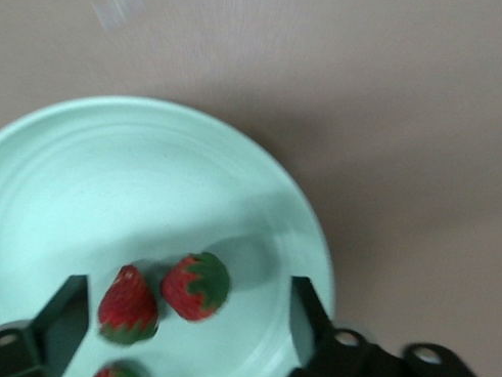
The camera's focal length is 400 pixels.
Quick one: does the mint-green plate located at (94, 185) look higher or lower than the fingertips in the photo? higher
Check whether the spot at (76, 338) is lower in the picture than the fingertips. yes
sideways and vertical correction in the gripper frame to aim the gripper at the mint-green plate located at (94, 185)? left: 5.1 cm and up: 3.5 cm
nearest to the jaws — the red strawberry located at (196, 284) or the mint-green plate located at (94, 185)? red strawberry
